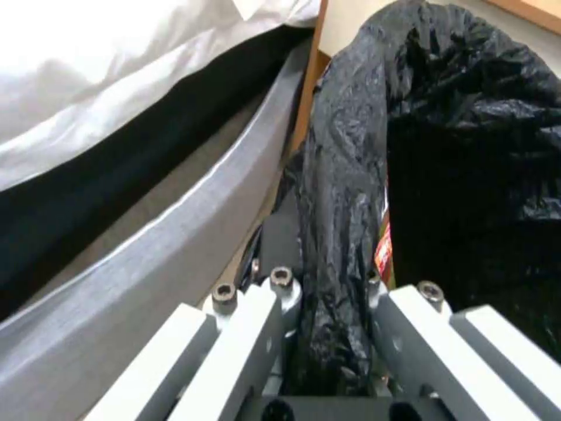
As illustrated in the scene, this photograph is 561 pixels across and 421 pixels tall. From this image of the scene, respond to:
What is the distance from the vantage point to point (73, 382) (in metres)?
0.362

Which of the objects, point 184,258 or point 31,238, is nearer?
point 31,238

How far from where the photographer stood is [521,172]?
0.582ft

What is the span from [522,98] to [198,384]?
191mm

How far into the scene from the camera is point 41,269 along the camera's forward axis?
334mm

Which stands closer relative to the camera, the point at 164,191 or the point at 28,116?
the point at 28,116

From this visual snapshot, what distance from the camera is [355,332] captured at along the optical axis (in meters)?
0.085

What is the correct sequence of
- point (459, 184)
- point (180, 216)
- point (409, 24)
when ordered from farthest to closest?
point (180, 216) → point (459, 184) → point (409, 24)

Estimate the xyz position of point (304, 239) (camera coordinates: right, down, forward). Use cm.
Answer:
(0.9, 0.8, 10.4)

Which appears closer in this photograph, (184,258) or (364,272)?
(364,272)

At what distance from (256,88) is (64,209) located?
40.7 cm

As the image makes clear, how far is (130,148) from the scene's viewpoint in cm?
38.7

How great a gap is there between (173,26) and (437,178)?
264 millimetres

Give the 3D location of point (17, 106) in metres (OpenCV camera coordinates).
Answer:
(-0.181, -0.053, 0.195)

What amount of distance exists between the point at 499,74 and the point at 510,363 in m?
0.135

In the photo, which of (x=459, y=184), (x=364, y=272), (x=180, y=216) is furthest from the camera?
(x=180, y=216)

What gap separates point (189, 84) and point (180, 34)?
0.133 metres

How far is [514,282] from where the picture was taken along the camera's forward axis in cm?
20.0

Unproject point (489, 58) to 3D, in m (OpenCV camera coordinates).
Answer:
(0.110, -0.059, 0.149)

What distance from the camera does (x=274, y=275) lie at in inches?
3.81

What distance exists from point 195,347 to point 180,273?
388mm

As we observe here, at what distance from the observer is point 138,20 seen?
0.830 feet

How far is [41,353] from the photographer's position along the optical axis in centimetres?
30.4
